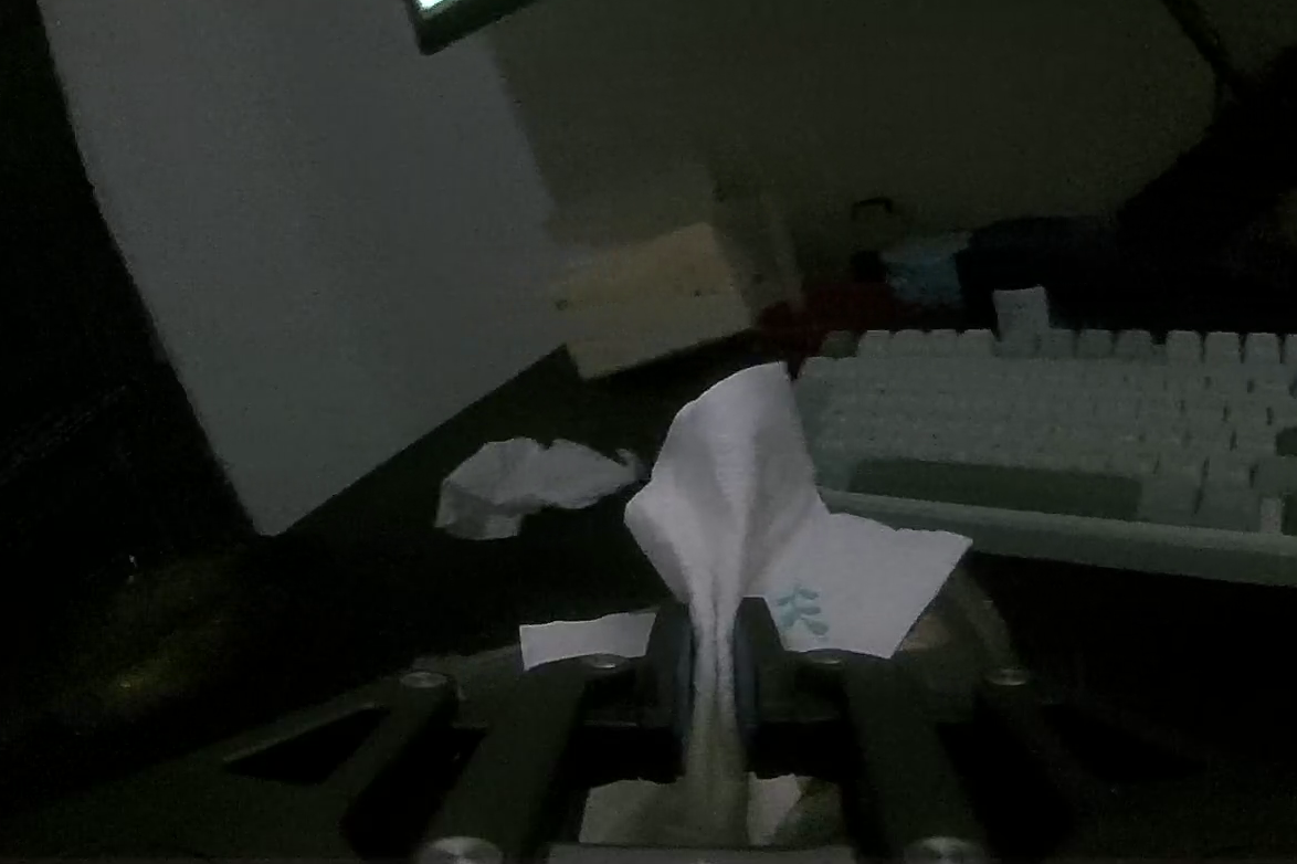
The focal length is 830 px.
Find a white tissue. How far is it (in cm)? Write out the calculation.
Position in the image: (515, 477)
Edge pixels: (436, 516), (596, 450)
Size in pixels = √((596 - 436)² + (516 - 450)²) = 173 px
True size ≈ 9.2 cm
Distance from the camera = focal length · true size / size in pixels = 830 · 9.2 / 173 = 44.1 cm
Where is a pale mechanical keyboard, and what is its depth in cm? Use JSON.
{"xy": [1263, 457], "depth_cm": 24.7}
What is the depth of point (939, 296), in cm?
45.9
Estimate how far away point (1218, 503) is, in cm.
24.0
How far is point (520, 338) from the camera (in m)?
0.918
